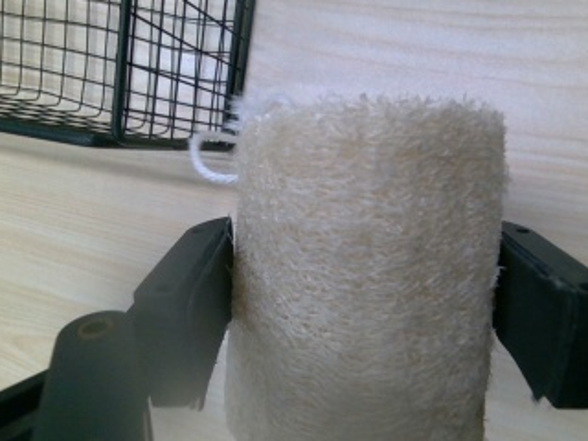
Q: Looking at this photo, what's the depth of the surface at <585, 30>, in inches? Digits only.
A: 5.4
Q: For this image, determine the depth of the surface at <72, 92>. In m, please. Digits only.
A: 0.208
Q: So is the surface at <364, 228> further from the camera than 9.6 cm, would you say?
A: No
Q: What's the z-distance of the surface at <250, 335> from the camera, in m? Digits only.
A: 0.082
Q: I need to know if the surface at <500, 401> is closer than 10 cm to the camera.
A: No
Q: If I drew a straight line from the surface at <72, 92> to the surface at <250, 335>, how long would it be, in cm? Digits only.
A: 18.6
